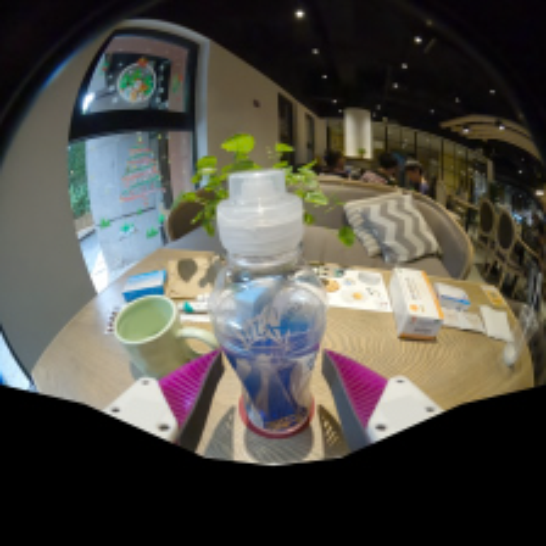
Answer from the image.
Question: I need to know which is nearer the camera, the point at (149,247) or the point at (269,405). Reply in plain English.
Answer: Looks like the point at (269,405).

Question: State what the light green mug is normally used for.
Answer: Drinking beverages

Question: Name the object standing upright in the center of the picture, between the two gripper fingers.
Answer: A clear plastic bottle

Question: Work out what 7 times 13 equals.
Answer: 7 times 13 equals 91.

Question: Is the point at (332,193) out past 0.9 meters from the camera? Reply YES or NO.
Answer: YES

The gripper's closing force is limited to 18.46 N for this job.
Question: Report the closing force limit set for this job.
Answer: The closing force limit is 18.46 N.

Question: What's the camera depth reading for the round table near (374,347)? Round it. Reply in plain English.
Answer: The depth is 0.3 meters.

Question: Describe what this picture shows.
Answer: A wide-angle view from a gripper with purple-lined fingers shows a clear bottle on a round wooden table with a green mug, small boxes and papers, in a café-like room with a sofa, a zigzag-patterned cushion and a leafy plant.

Question: Depth to the point at (427,166), please. Round it. Reply in plain English.
Answer: Close to 4.2 meters.

